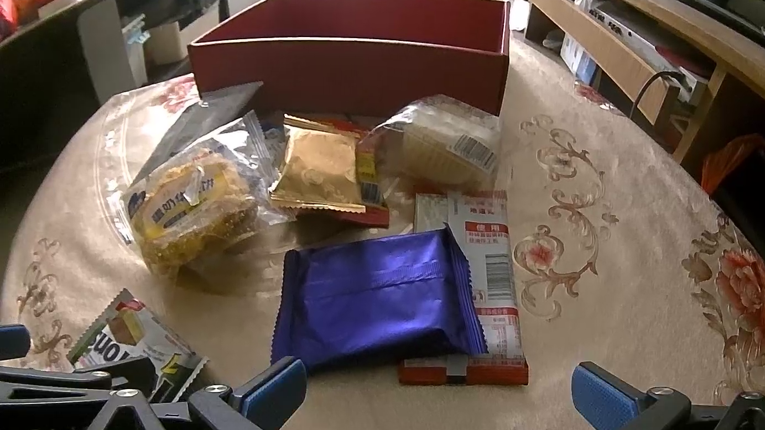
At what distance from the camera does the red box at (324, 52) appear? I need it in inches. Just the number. 11.0
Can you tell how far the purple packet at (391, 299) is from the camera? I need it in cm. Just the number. 19.9
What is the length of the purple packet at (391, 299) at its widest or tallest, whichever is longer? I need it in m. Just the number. 0.101
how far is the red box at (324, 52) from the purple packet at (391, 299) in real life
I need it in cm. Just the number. 21.0
